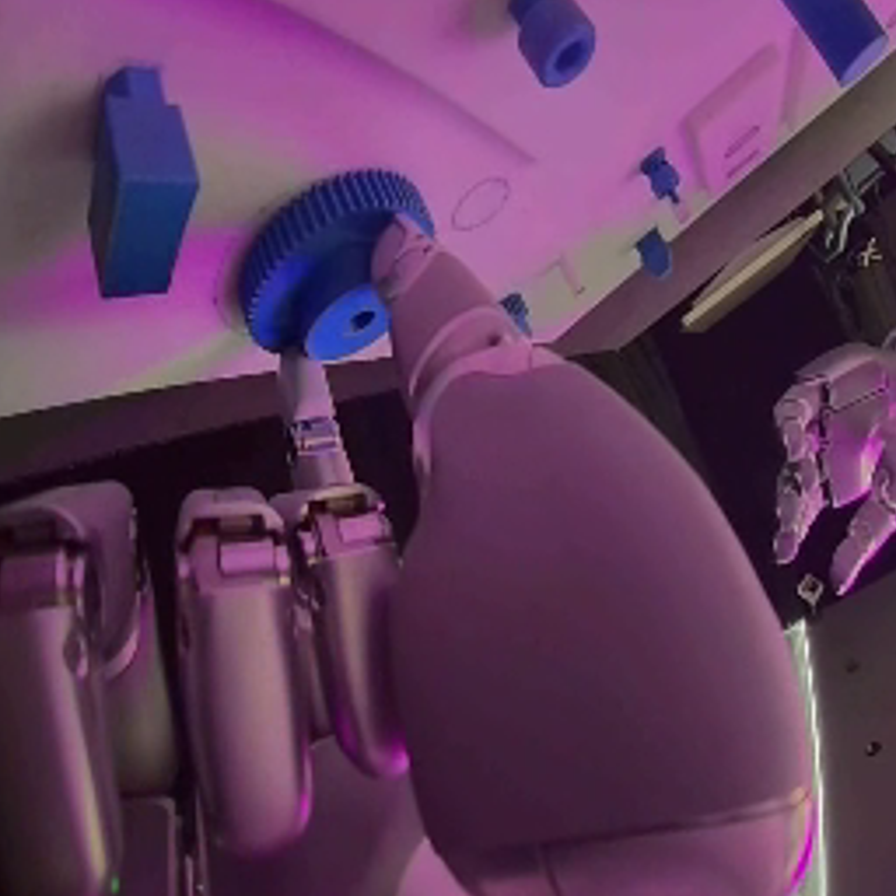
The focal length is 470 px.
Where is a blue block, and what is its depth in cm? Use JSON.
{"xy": [138, 180], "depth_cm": 5.6}
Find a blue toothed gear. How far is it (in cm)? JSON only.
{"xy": [334, 260], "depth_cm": 11.9}
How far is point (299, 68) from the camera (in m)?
0.080
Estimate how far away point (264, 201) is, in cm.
10.6
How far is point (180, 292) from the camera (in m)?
0.115
